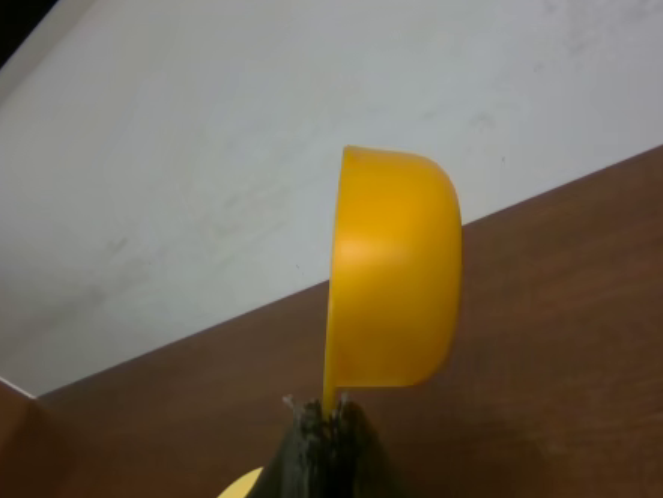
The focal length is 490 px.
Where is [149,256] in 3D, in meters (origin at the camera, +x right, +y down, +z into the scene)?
(-0.231, 0.010, 0.623)

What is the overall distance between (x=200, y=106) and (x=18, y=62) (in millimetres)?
197

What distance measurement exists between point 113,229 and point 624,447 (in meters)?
0.564

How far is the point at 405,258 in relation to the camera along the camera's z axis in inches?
3.64

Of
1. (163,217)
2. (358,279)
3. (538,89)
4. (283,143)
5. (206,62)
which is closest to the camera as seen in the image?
(358,279)

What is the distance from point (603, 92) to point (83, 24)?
45.8 centimetres

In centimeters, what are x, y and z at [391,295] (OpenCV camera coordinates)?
(1.1, 0.9, 9.2)

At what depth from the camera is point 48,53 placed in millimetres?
468

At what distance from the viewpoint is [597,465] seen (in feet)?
0.900

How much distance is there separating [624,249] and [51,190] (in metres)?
0.599

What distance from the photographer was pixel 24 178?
576 millimetres

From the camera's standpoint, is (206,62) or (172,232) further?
(172,232)

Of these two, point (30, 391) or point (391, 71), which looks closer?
point (391, 71)

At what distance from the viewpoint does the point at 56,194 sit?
1.915 feet

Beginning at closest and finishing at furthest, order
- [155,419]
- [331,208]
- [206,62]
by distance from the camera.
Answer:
[206,62] < [331,208] < [155,419]

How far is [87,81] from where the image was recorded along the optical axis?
0.478 metres

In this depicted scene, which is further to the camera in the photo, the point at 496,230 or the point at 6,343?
the point at 6,343

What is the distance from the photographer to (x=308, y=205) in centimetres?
52.6

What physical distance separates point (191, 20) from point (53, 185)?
28.7cm

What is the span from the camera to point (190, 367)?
25.71 inches

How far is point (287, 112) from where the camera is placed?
0.460 metres

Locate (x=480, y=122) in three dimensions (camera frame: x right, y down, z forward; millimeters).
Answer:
(133, -113, 432)

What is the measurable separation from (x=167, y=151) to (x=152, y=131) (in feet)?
0.080
